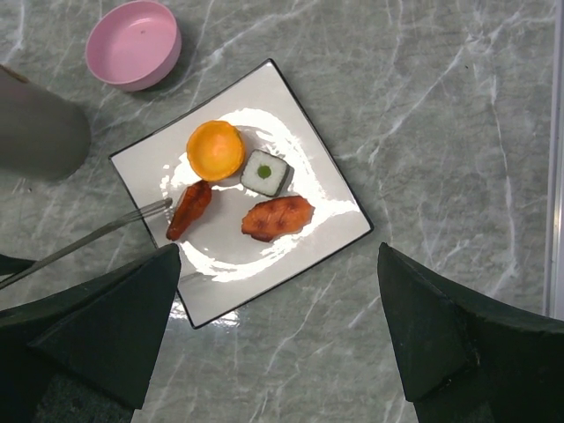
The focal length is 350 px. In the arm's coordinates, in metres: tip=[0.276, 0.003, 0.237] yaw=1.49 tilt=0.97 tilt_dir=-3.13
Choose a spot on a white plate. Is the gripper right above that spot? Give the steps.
White plate: at (238, 268)
Where the gripper would land: (312, 245)
Offset right in the image ≈ -0.079 m
Offset up in the image ≈ -0.025 m
Image right, in the arm's axes = (cos(yaw), sin(yaw)) = (cos(1.49), sin(1.49)) = (0.081, 0.997)
Image up, in the arm's axes = (-sin(yaw), cos(yaw)) = (-0.997, 0.081)
Move = offset right * image right + offset up * image up = -0.079 * (0.081, 0.997) + (-0.025) * (-0.997, 0.081) = (0.019, -0.081) m
Goal = tip + move = (0.276, 0.003) + (0.019, -0.081) = (0.295, -0.078) m
Distance to move = sqrt(0.019^2 + (-0.081)^2) = 0.083 m
Lined up (within 0.02 m)? 0.083 >= 0.02, so no
